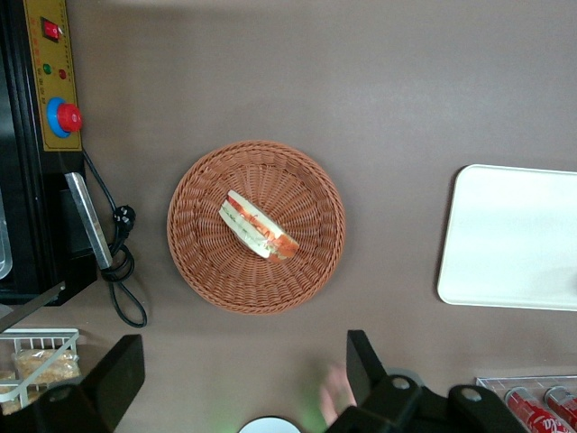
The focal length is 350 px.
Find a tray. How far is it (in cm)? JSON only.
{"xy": [509, 254], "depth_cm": 65.6}
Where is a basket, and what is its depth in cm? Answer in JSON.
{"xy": [273, 175], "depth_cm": 60.1}
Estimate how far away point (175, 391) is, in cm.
69.3
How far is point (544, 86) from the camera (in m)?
0.599
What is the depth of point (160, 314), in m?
0.660
